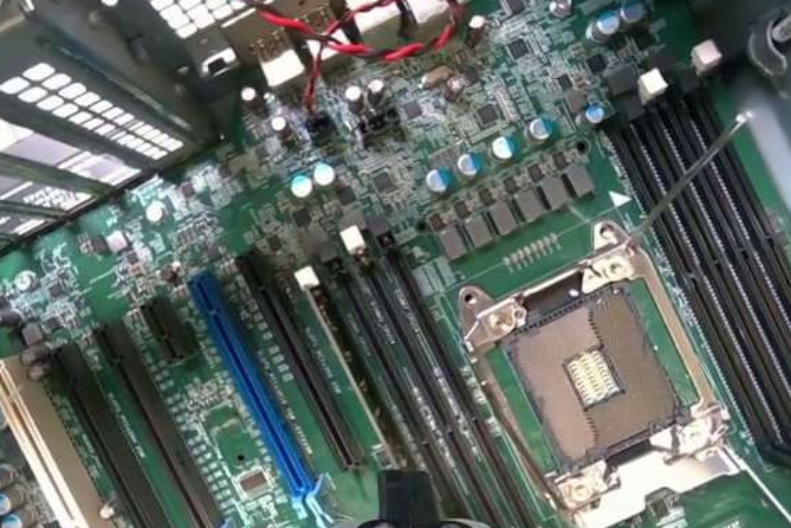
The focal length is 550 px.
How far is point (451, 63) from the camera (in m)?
0.204
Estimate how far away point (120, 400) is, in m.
0.213
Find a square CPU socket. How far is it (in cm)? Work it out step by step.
Position in the image: (587, 364)
Edge pixels: (559, 308), (626, 447)
Apparent size = sqrt((626 - 559)^2 + (447 - 308)^2) = 154 px
True size: about 5.9 cm
Depth = focal length * true size / apparent size = 550 * 5.9 / 154 = 21.1 cm
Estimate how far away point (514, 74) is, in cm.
20.3
